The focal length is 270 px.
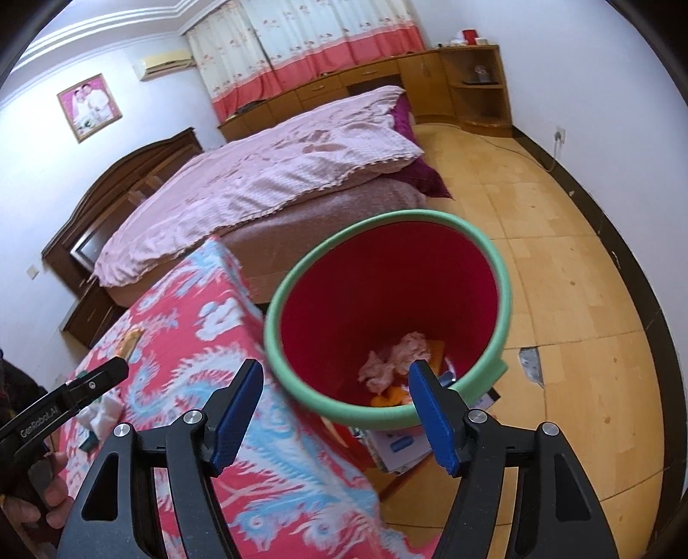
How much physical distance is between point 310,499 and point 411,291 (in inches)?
11.97

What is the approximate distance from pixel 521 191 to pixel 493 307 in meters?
1.285

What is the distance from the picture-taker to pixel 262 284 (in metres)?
0.822

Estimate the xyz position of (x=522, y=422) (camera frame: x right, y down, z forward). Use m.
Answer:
(0.465, 0.324, 0.497)

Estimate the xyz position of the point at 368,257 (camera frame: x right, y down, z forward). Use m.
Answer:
(0.039, -0.049, 0.345)

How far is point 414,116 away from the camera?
2.177 m

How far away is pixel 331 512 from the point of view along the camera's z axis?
119mm

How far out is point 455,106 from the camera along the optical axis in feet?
5.690

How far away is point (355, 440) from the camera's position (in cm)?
37.8

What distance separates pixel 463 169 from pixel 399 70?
4.988ft

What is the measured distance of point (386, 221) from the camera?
1.034ft

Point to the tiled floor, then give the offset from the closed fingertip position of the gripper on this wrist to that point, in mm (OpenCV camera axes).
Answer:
(559, 257), offset (839, -177, 618)

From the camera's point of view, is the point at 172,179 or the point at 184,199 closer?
the point at 184,199

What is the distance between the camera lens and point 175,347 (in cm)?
28.2

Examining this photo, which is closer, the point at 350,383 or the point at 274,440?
the point at 274,440

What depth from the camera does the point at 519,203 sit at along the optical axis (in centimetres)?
101.1

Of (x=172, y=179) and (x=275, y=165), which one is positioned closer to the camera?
(x=275, y=165)

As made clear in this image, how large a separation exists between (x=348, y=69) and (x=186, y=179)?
1.919 meters
